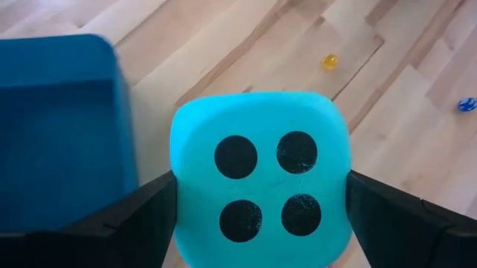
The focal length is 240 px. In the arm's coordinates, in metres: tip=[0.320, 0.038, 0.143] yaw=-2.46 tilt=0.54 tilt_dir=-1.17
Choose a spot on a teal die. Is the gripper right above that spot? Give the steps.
Teal die: at (261, 152)
Where the gripper would land: (262, 178)
Gap right in the image ≈ -0.003 m
Gap up in the image ≈ 0.010 m
Image right, in the arm's axes = (cos(yaw), sin(yaw)) = (cos(-2.46), sin(-2.46)) = (-0.777, -0.630)
Image up, in the arm's axes = (-sin(yaw), cos(yaw)) = (0.630, -0.777)
Move = gap right × image right + gap up × image up = -0.003 × (-0.777, -0.630) + 0.010 × (0.630, -0.777) = (0.009, -0.006) m
Target = tip + move = (0.320, 0.038) + (0.009, -0.006) = (0.329, 0.032) m
Distance to move = √(0.009² + (-0.006)²) = 0.011 m
Lined up (within 0.02 m)? 0.011 < 0.02, so yes
